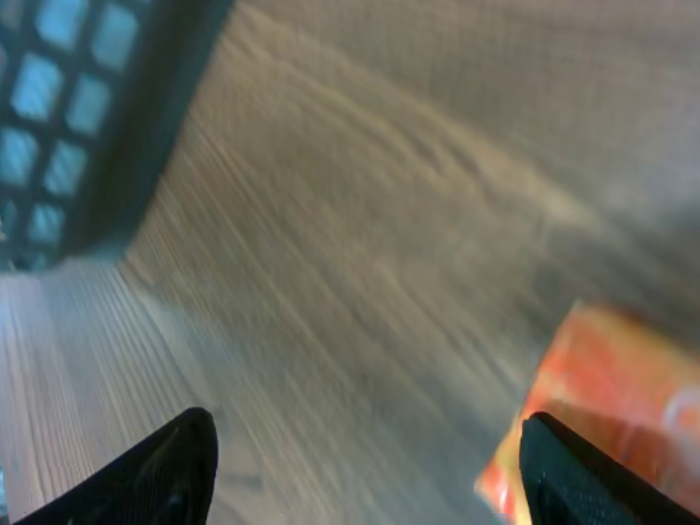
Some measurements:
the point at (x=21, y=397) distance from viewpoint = 408mm
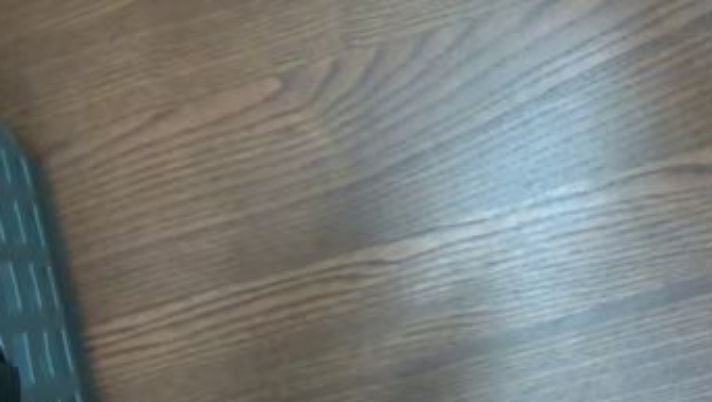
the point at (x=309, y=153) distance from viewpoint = 431mm
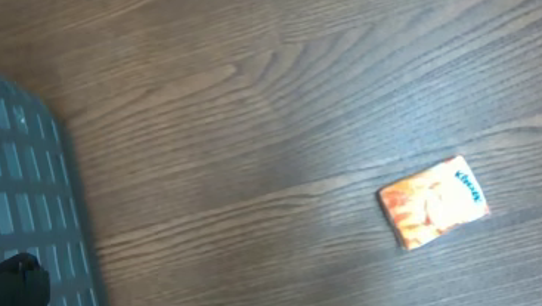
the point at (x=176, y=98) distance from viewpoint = 444mm
